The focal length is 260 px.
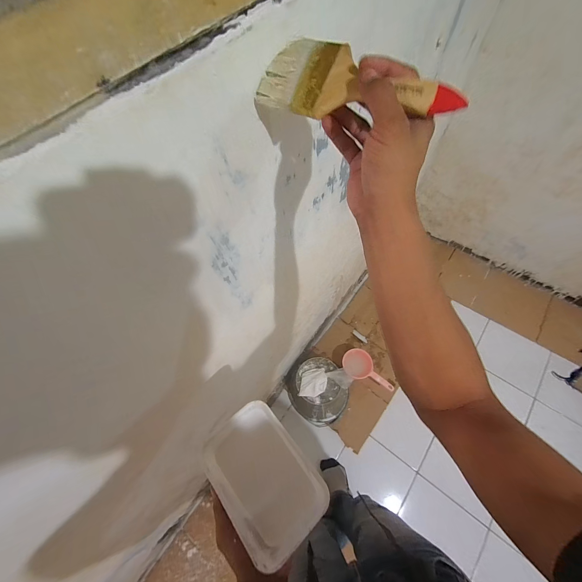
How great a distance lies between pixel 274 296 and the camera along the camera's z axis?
2.013 ft

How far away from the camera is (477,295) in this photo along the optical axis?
1.48 metres

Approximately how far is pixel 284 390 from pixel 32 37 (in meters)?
1.32

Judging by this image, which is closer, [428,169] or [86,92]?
[86,92]

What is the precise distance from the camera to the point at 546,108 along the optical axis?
917 mm

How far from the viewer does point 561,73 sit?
0.82m

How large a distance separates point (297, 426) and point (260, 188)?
1.18 metres

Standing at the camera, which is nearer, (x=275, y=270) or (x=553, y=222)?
(x=275, y=270)

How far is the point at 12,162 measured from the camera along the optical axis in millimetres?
158

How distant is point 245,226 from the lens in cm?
38.5

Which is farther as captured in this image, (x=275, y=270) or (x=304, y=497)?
(x=275, y=270)

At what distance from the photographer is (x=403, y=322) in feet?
0.88

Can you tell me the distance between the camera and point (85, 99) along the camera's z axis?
0.17m

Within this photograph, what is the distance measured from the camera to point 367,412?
1.21m

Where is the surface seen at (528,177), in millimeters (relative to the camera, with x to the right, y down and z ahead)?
(1033, -495, 1134)

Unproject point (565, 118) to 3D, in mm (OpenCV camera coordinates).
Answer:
(952, -599, 903)

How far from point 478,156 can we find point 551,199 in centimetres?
37.4

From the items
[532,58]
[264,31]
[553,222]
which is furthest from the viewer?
[553,222]

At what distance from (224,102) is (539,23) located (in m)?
1.17

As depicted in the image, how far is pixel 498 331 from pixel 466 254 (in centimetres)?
46.1

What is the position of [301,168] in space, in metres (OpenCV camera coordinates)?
(0.017, -0.200, 0.424)

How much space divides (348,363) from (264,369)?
517 millimetres

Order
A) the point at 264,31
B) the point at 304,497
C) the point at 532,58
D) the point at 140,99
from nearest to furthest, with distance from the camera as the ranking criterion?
the point at 140,99 → the point at 264,31 → the point at 304,497 → the point at 532,58
